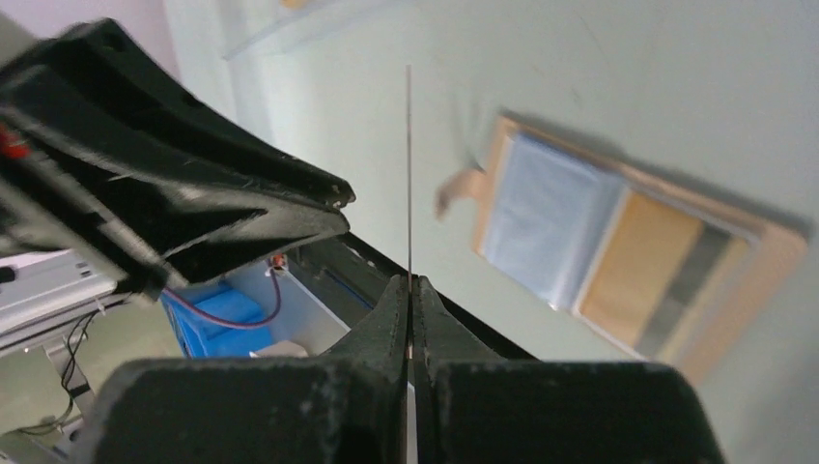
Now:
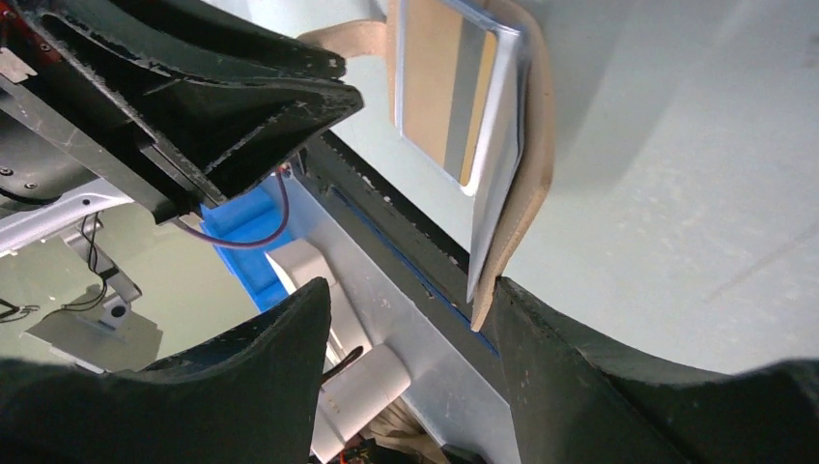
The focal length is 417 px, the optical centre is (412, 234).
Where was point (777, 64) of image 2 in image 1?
[565, 107]
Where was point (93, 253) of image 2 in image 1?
[70, 367]
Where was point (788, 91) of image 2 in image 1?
[573, 118]
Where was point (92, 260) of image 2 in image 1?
[66, 375]
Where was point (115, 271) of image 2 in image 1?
[86, 388]
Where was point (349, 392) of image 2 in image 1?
out of view
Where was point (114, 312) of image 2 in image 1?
[72, 437]
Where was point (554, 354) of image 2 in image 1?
on the gripper
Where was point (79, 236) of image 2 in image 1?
[63, 347]
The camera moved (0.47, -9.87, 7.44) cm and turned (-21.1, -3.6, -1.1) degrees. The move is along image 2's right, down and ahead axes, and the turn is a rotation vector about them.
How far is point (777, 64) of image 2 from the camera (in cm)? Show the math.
Same point in image 1: (565, 107)
Lens distortion: small
Corrected for the turn = (565, 107) rotated by (21.1, 3.6, 1.1) degrees = (638, -95)
Disparity in y = -95 - 64 = -159 px
Pixels from centre = -95 - 234 = -329 px
Depth = (focal length * move down - pixels from centre * move ahead) / disparity = (417 * (-9.87) - (-329) * 7.44) / (-159) = (-4115.79 - (-2447.76)) / (-159) = -1668.03 / (-159) = 10.5 cm
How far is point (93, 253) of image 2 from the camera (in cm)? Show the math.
Same point in image 1: (70, 367)
Lens distortion: small
Corrected for the turn = (70, 367) rotated by (21.1, 3.6, 1.1) degrees = (124, 201)
Disparity in y = 201 - 253 = -52 px
Pixels from centre = 201 - 234 = -33 px
Depth = (focal length * move down - pixels from centre * move ahead) / disparity = (417 * (-9.87) - (-33) * 7.44) / (-52) = (-4115.79 - (-245.52)) / (-52) = -3870.27 / (-52) = 74.4 cm
